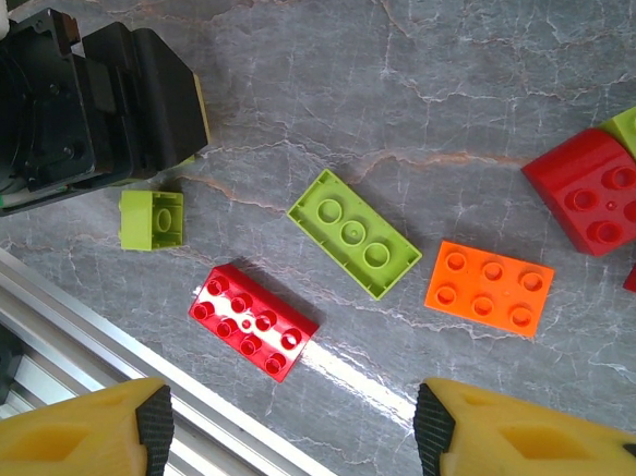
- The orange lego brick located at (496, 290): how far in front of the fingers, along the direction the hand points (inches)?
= 3.5
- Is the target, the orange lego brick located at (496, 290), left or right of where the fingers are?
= right
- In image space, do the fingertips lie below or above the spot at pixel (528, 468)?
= above
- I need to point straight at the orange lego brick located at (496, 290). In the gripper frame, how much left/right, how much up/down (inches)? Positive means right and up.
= 3.6, -1.2
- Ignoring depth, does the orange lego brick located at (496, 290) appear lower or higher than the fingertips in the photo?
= higher
